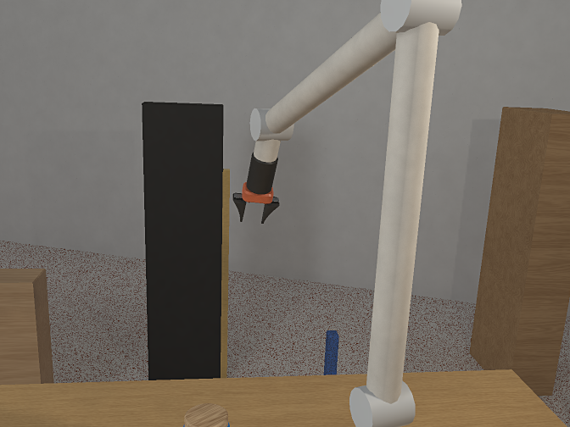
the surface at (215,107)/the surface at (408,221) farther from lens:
the surface at (215,107)
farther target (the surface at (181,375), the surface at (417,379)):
the surface at (181,375)
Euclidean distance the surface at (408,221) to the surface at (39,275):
1.8 metres
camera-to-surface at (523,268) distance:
2.6 metres
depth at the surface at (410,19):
0.6 metres
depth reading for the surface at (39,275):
2.1 metres
